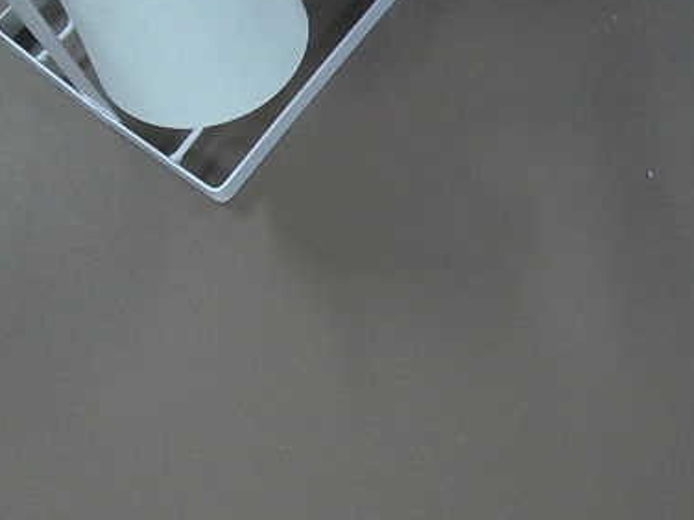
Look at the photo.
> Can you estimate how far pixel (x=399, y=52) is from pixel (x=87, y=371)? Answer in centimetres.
20 cm
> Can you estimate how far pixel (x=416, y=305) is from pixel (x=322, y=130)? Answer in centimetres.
9 cm
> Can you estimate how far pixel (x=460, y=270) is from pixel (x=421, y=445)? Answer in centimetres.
8 cm
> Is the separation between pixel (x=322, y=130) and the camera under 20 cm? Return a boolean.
false
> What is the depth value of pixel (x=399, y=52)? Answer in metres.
0.40 m
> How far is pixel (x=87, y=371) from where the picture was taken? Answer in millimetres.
372 mm
